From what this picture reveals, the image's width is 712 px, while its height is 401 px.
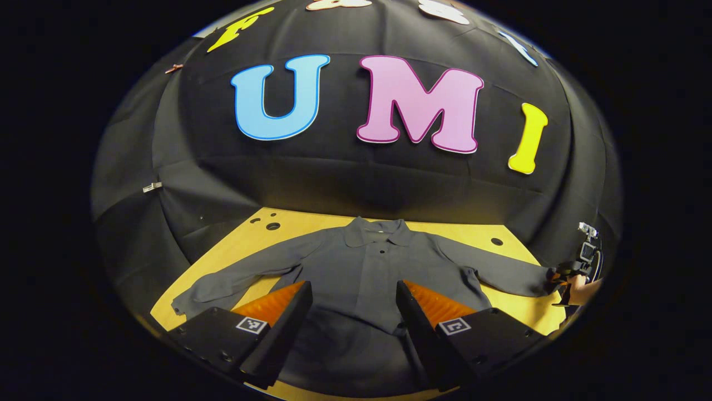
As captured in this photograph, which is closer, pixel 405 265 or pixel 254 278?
pixel 254 278

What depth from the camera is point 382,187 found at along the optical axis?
0.57m

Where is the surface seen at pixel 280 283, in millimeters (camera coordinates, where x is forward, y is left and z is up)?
(357, 179, -213)

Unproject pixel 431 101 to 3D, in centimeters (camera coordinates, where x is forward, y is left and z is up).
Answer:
(37.7, -20.9, 32.0)

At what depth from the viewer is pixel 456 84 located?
328mm

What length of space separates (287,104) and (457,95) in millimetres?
488

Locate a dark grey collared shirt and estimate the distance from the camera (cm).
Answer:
(370, 278), 40.4 cm

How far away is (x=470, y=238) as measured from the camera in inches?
21.61

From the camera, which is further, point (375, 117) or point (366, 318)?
point (375, 117)

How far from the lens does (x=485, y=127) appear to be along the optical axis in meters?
0.39

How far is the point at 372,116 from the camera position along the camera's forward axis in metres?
0.43

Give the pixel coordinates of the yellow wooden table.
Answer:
(517, 309)

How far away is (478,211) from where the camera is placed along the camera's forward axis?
22.87 inches

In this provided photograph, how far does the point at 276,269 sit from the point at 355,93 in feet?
1.84

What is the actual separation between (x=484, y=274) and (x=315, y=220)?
0.61 m

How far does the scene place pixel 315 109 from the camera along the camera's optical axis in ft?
1.39

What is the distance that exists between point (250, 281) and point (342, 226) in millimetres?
378

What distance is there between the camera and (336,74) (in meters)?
0.36

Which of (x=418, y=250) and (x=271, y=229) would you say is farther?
(x=271, y=229)

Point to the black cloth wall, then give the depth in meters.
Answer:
(361,189), 0.579 meters
